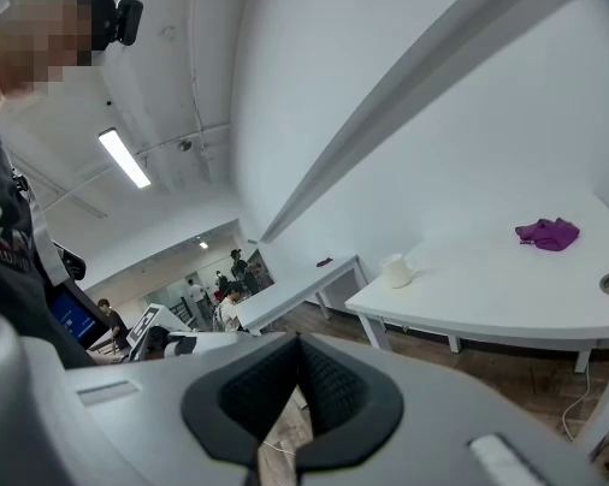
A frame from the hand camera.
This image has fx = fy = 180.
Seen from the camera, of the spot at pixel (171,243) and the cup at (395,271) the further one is the spot at pixel (171,243).
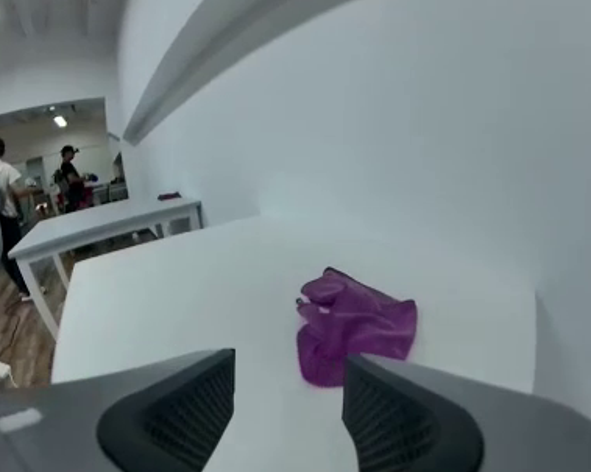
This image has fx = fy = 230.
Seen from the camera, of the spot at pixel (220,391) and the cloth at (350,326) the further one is the cloth at (350,326).
